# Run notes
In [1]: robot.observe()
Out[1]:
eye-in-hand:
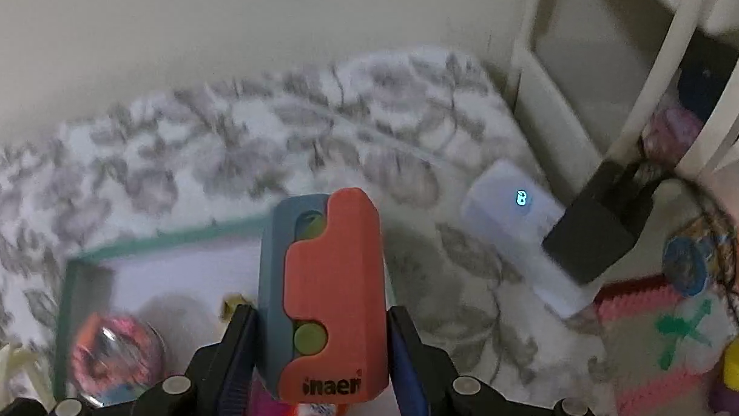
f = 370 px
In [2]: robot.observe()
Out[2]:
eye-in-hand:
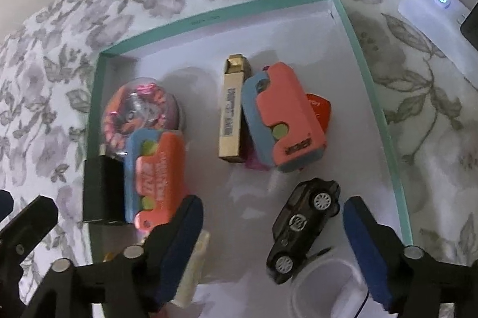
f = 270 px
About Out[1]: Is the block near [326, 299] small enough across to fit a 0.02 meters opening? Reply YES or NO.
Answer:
NO.
